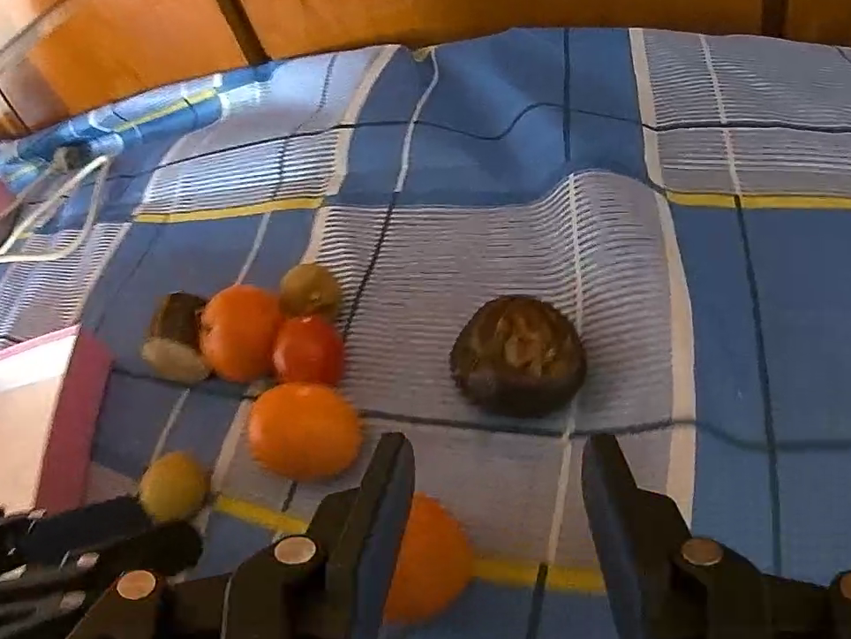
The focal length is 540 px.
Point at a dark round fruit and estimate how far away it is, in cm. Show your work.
Location: (520, 361)
Opposite edges: (463, 330), (579, 388)
Size in pixels = sqrt((579 - 463)^2 + (388 - 330)^2) = 130 px
Physical size: about 4.2 cm
Distance from the camera = focal length * physical size / size in pixels = 540 * 4.2 / 130 = 17.4 cm
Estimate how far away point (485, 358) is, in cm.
17.2
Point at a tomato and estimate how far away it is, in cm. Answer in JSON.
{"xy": [310, 346], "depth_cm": 18.8}
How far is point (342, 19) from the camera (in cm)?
34.0
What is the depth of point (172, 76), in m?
0.385
